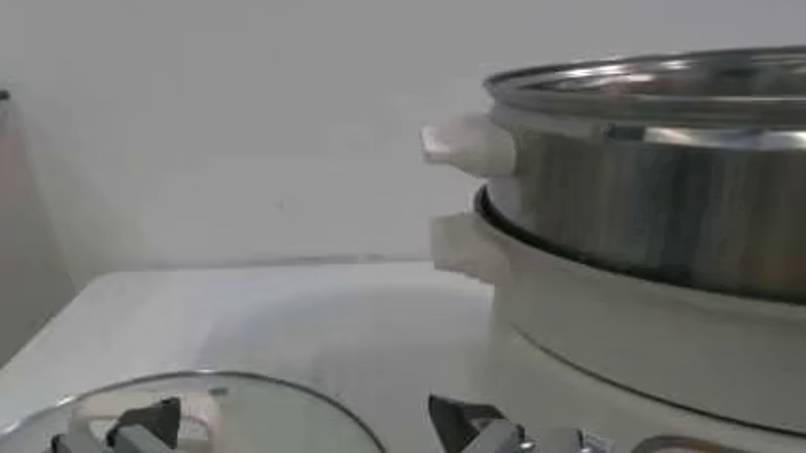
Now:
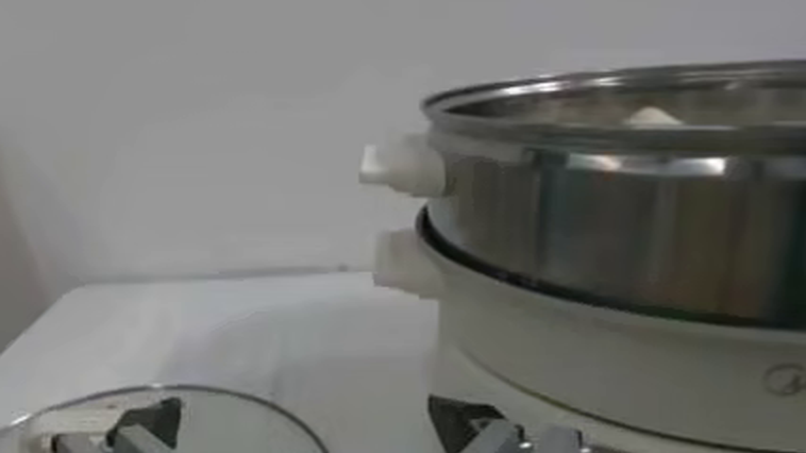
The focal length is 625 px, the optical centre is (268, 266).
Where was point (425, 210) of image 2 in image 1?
[484, 193]
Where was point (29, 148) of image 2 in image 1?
[59, 131]
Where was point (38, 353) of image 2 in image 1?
[71, 338]
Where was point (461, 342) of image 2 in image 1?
[522, 327]
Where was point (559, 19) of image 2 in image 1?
[605, 1]
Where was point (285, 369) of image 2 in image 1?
[324, 355]
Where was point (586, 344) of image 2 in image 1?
[667, 328]
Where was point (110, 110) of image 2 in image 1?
[141, 93]
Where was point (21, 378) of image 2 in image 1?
[56, 362]
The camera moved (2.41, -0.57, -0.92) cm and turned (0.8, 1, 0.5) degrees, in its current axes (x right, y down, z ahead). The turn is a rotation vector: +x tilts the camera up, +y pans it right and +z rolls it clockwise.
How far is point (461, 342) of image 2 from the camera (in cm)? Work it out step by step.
Match in image 1: (522, 327)
Lens distortion: small
With the camera's turn undone = (522, 327) rotated by (-0.8, -1, -0.5) degrees = (510, 333)
Disparity in x = 510 - 461 = 49 px
Pixels from centre = 510 - 268 = 242 px
Depth = (focal length * move right - pixels from centre * move ahead) / disparity = (625 * 2.41 - 242 * (-0.92)) / 49 = (1506.25 - (-222.64)) / 49 = 1728.89 / 49 = 35.3 cm
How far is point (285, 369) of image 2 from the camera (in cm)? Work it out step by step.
Match in image 1: (324, 355)
Lens distortion: small
With the camera's turn undone = (324, 355) rotated by (-0.8, -1, -0.5) degrees = (314, 363)
Disparity in x = 314 - 285 = 29 px
Pixels from centre = 314 - 268 = 46 px
Depth = (focal length * move right - pixels from centre * move ahead) / disparity = (625 * 2.41 - 46 * (-0.92)) / 29 = (1506.25 - (-42.32)) / 29 = 1548.57 / 29 = 53.4 cm
